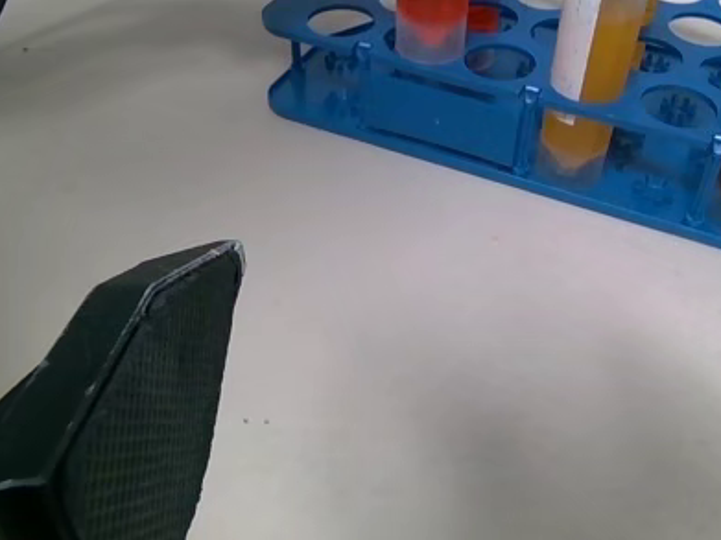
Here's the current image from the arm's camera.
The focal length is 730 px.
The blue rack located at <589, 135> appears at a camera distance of 262 millimetres.
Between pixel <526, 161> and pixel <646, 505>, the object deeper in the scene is pixel <526, 161>.
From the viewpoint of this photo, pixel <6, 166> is 293 millimetres away.
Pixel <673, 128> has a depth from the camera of 243 millimetres.
